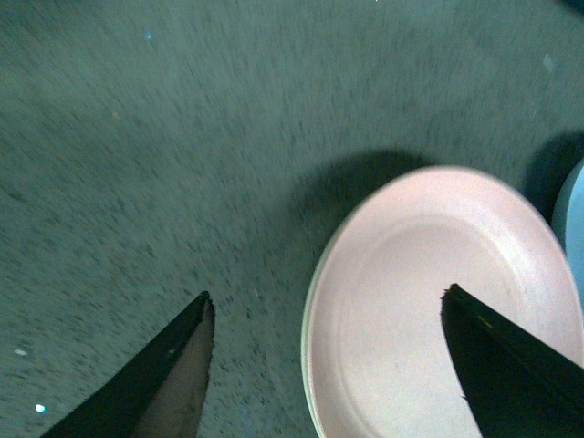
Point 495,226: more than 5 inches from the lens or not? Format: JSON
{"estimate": true}
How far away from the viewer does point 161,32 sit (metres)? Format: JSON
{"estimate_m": 0.237}
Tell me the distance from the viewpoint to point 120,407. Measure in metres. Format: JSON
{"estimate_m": 0.059}
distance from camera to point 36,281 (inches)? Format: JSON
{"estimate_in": 7.5}
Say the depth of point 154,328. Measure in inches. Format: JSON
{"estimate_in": 8.1}
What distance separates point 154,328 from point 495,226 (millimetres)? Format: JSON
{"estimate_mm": 247}
